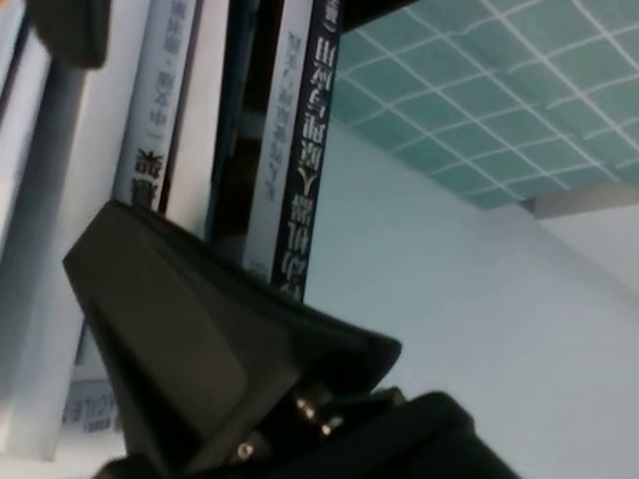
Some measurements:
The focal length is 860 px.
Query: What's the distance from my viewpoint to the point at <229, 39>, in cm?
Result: 27.3 cm
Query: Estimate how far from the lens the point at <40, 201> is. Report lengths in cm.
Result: 21.2 cm
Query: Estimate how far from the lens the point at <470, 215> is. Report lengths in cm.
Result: 80.4 cm
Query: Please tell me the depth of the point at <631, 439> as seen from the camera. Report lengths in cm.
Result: 92.5 cm
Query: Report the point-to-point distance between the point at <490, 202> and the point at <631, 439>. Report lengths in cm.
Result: 31.8 cm
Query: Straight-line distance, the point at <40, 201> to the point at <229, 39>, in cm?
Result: 9.0 cm
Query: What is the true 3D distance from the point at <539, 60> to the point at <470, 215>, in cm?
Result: 25.8 cm
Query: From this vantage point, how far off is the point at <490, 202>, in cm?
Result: 80.9 cm
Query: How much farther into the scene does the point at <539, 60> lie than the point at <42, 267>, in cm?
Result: 35.9 cm
